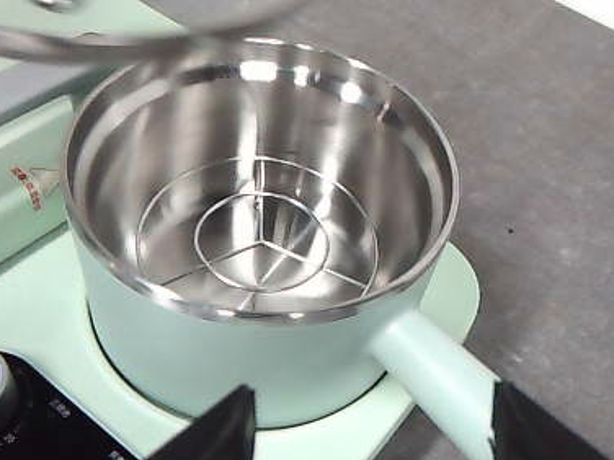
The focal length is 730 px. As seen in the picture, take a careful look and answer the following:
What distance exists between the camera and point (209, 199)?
35.5 cm

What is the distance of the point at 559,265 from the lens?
18.41 inches

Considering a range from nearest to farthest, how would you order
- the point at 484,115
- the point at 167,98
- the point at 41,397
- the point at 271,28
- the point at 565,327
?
1. the point at 41,397
2. the point at 167,98
3. the point at 565,327
4. the point at 484,115
5. the point at 271,28

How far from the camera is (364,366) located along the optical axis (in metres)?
0.30

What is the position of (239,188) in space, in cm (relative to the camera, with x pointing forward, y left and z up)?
(36.2, 3.3, 2.0)

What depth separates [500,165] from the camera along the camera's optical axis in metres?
0.53

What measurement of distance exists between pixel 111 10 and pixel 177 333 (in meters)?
0.24

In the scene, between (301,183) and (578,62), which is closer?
(301,183)

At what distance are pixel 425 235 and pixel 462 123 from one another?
27.1cm

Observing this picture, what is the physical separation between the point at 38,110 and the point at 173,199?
71mm

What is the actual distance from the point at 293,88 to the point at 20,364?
0.553ft

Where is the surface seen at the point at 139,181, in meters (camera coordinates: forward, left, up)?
(0.333, 0.073, 0.021)

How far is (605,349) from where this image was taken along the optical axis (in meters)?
0.43

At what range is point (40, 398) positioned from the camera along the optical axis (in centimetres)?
31.1

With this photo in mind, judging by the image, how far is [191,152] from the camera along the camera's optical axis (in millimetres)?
348

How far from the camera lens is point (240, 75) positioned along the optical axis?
0.34 m

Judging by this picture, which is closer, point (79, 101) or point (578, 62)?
point (79, 101)

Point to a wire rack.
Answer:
[258, 240]
